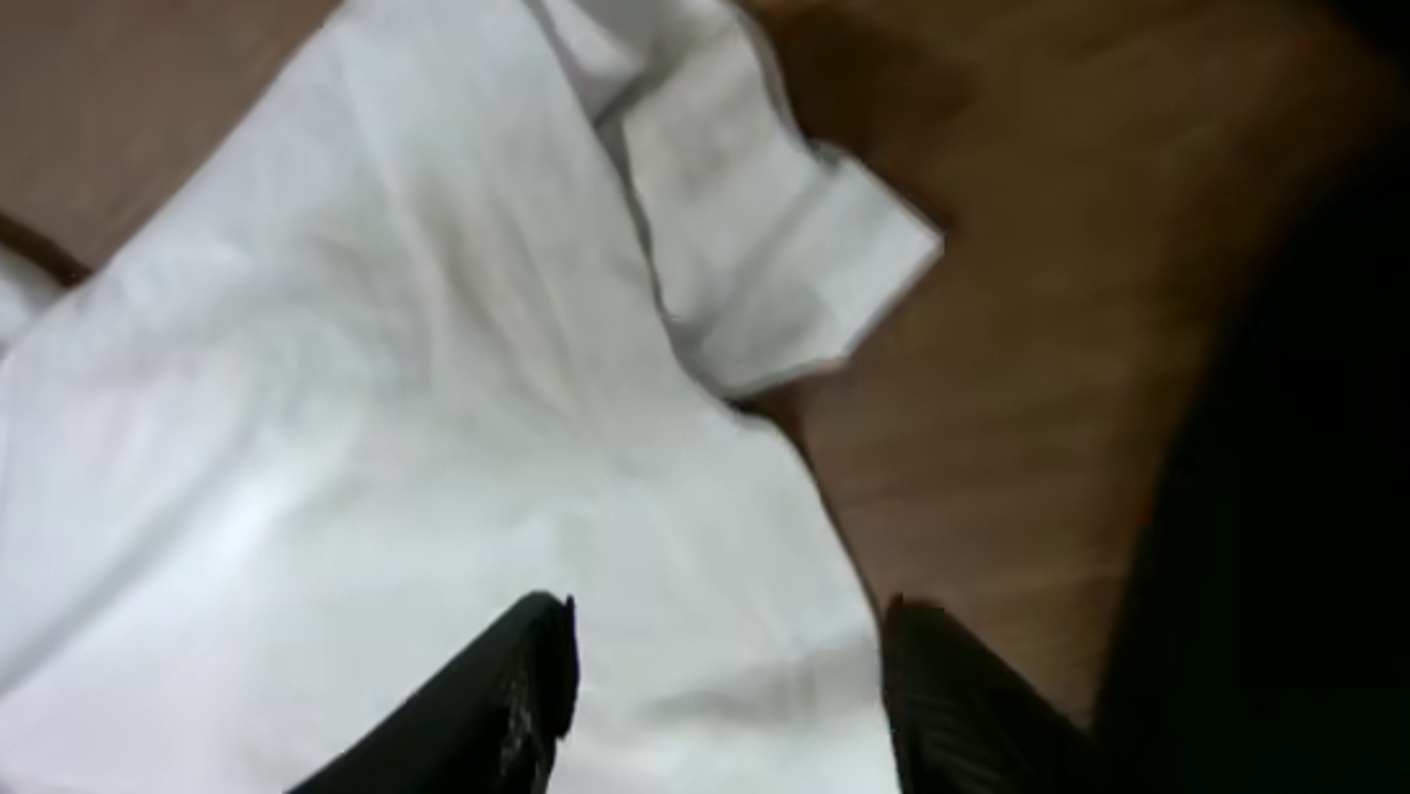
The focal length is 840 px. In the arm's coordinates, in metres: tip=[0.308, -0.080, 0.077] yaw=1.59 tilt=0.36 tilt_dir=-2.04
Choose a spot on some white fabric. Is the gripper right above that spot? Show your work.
White fabric: pixel (355, 422)
Where the gripper would land: (864, 387)
Offset right in the image ~ -0.139 m
Offset up in the image ~ -0.027 m
Image right, in the arm's axes = (cos(yaw), sin(yaw)) = (cos(1.59), sin(1.59)) = (-0.019, 1.000)
Image up, in the arm's axes = (-sin(yaw), cos(yaw)) = (-1.000, -0.019)
Move = offset right * image right + offset up * image up = -0.139 * (-0.019, 1.000) + (-0.027) * (-1.000, -0.019) = (0.030, -0.138) m
New position = tip + move = (0.308, -0.080) + (0.030, -0.138) = (0.338, -0.218) m
Distance to move = sqrt(0.030**2 + (-0.138)**2) = 0.141 m
Lined up (within 0.02 m)? 0.141 >= 0.02, so no
